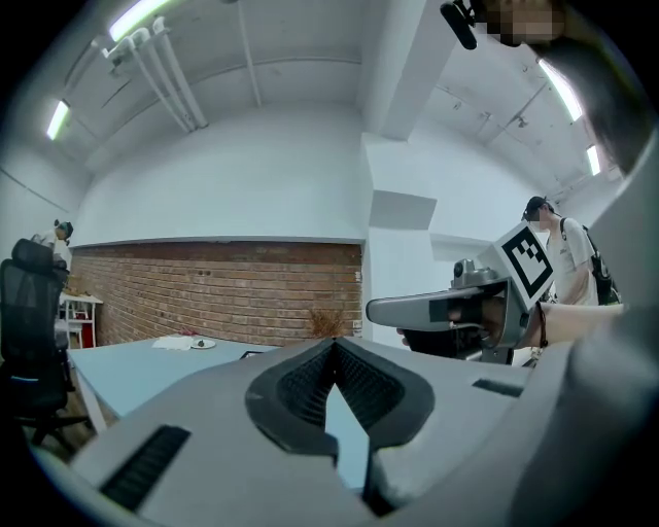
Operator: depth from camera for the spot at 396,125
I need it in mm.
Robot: 815 millimetres.
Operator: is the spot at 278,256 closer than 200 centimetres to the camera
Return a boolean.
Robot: True
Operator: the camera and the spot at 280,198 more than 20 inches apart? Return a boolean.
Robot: True
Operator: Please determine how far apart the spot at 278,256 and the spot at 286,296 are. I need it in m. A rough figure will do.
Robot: Looks like 0.27 metres.
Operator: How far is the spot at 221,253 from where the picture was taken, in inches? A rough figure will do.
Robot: Looks like 39 inches.
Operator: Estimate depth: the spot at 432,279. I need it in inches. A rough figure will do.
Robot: 33 inches or so.
